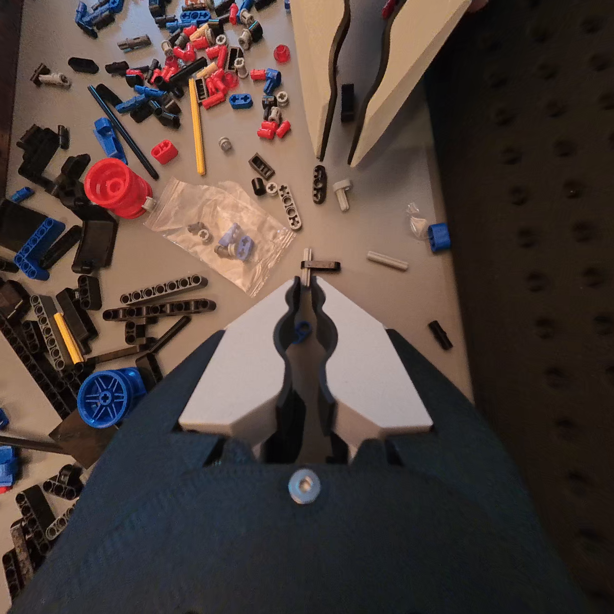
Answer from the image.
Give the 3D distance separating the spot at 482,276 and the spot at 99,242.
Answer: It's about 23.2cm.
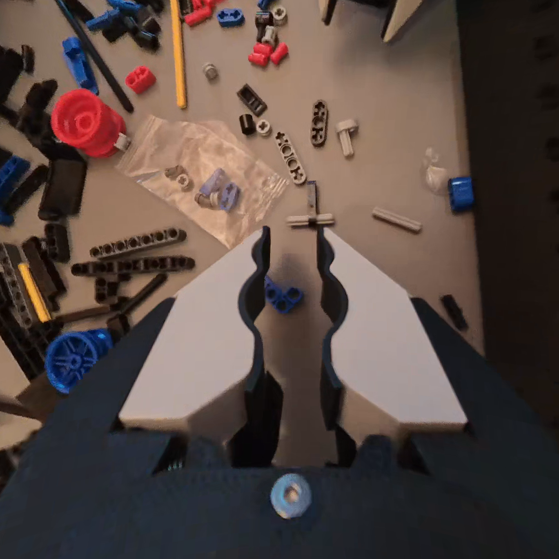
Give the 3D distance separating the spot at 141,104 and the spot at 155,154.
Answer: It's about 3.8cm.
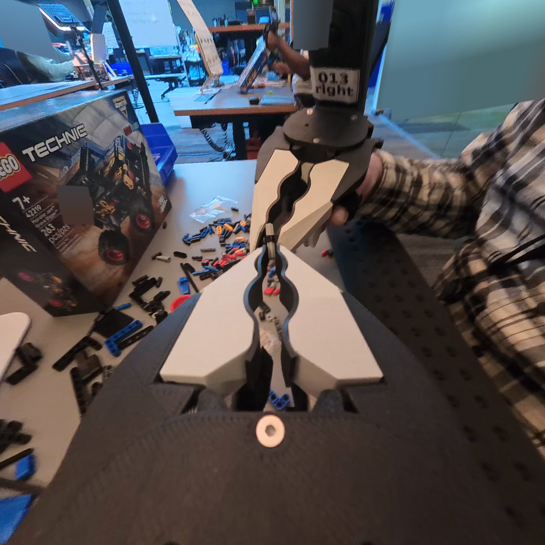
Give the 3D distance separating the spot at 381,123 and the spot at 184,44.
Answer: It's about 431.4cm.
